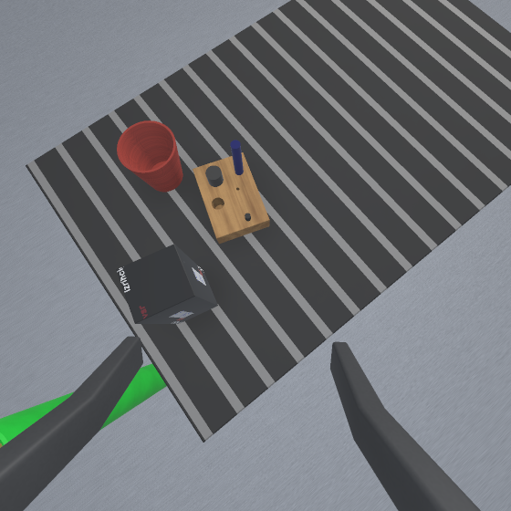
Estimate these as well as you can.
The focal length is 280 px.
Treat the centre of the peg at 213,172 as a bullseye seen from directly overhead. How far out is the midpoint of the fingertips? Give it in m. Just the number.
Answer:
0.225
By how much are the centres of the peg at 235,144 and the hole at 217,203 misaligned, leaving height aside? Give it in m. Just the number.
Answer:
0.060
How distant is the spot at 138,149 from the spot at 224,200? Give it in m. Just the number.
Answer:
0.147
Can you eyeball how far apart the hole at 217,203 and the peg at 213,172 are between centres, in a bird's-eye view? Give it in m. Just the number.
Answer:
0.038
